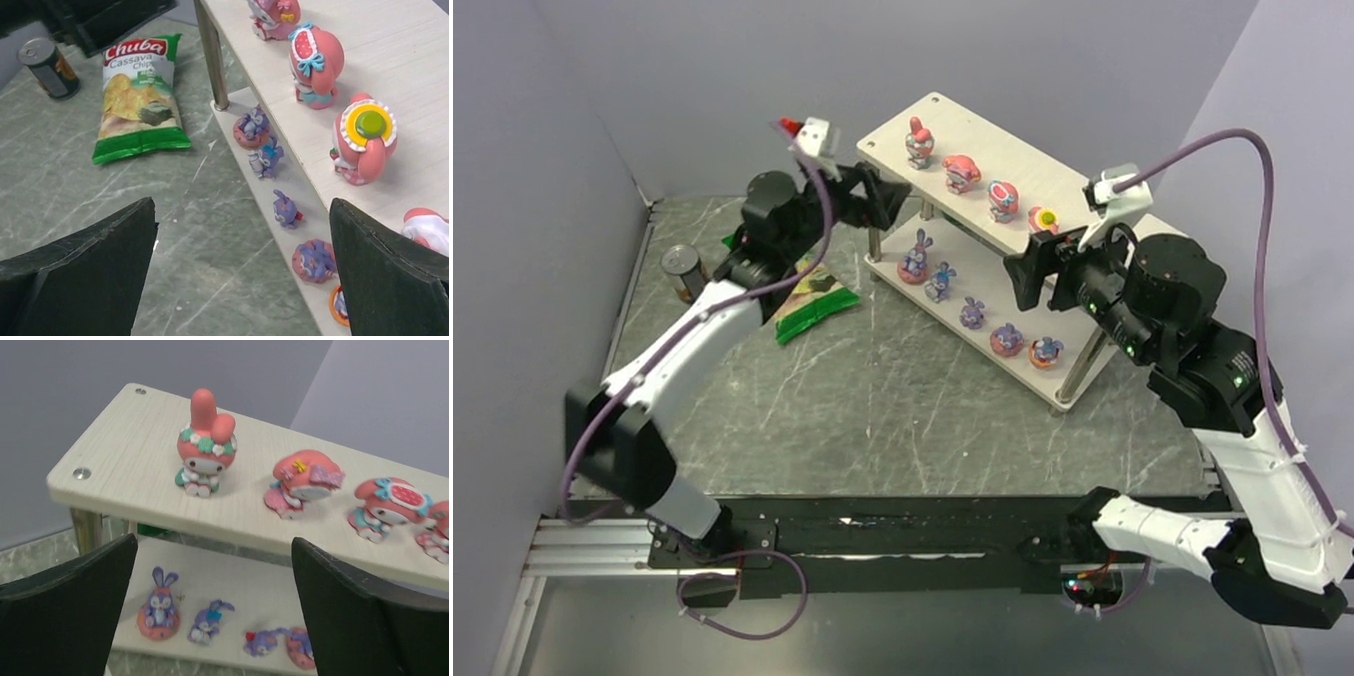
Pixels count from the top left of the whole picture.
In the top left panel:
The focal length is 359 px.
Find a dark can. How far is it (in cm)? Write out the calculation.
Location: (50, 67)
Edge pixels: (37, 79), (63, 57)
Apparent size = sqrt((63 - 37)**2 + (79 - 57)**2) = 34 px
Actual size ~ 6.7 cm
Depth = focal length * actual size / apparent size = 359 * 6.7 / 34 = 70.7 cm
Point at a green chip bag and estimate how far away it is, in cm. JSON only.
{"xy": [139, 96], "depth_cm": 64.9}
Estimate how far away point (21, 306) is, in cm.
6.5
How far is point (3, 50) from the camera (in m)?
0.798
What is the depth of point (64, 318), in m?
0.079
